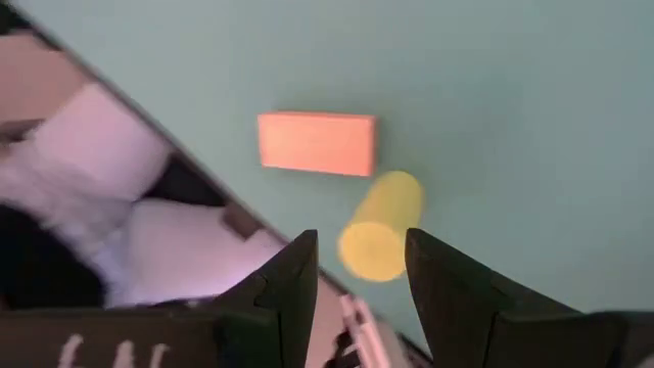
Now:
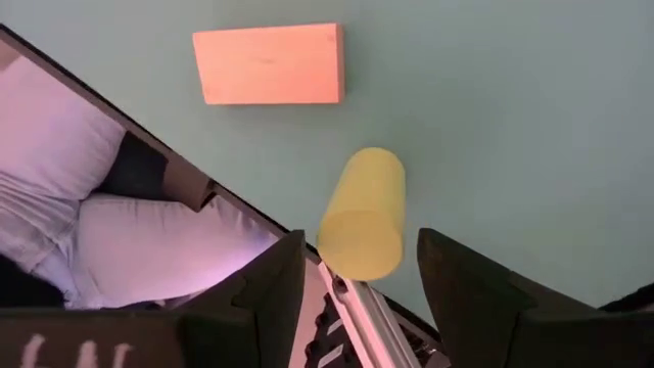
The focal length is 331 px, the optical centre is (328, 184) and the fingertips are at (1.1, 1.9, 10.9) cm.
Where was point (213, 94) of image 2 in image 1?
[269, 159]
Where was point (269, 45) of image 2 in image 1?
[318, 130]
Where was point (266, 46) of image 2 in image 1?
[316, 131]
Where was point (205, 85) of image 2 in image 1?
[263, 152]
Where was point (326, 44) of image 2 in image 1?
[363, 135]
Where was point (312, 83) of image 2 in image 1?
[349, 160]
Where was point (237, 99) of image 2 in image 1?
[289, 165]
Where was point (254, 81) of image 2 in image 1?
[304, 154]
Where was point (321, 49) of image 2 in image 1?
[359, 137]
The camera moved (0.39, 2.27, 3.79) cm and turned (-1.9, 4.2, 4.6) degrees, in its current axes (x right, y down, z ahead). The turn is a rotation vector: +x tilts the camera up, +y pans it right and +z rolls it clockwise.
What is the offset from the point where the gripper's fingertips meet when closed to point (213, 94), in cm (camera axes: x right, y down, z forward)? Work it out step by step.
In image 1: (269, 159)
Lens distortion: small
Without the rotation = (269, 159) rotated by (1.9, -4.2, -4.6) degrees = (241, 153)
Parallax in y = 153 − 94 = 59 px
Pixels from centre = 153 − 184 = -31 px
Depth = (focal length × move down − pixels from centre × move ahead) ÷ parallax = (331 × 2.27 − (-31) × 3.79) ÷ 59 = (751.37 − (-117.49)) ÷ 59 = 868.86 ÷ 59 = 14.7 cm
Right of the camera = (x − centre x) × depth ÷ focal length = (213 − 328) × 14.7 ÷ 331 = -5.1 cm
Down from the camera = (y − centre y) × depth ÷ focal length = (94 − 184) × 14.7 ÷ 331 = -4.0 cm
Offset = (right, down, depth) − fingertips = (-5.1, -4.0, 14.7) − (1.1, 1.9, 10.9) = (-6.2, -5.9, 3.8) cm
Between the fingers? no
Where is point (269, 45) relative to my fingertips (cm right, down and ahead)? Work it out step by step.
In image 1: (318, 130)
Lens distortion: small
Without the rotation = (318, 130) rotated by (1.9, -4.2, -4.6) degrees = (289, 120)
Parallax in y = 120 − 45 = 75 px
Pixels from centre = 120 − 184 = -64 px
Depth = (focal length × move down − pixels from centre × move ahead) ÷ parallax = (331 × 2.27 − (-64) × 3.79) ÷ 75 = (751.37 − (-242.56)) ÷ 75 = 993.93 ÷ 75 = 13.3 cm
Right of the camera = (x − centre x) × depth ÷ focal length = (269 − 328) × 13.3 ÷ 331 = -2.4 cm
Down from the camera = (y − centre y) × depth ÷ focal length = (45 − 184) × 13.3 ÷ 331 = -5.6 cm
Offset = (right, down, depth) − fingertips = (-2.4, -5.6, 13.3) − (1.1, 1.9, 10.9) = (-3.5, -7.5, 2.4) cm
Between the fingers? no
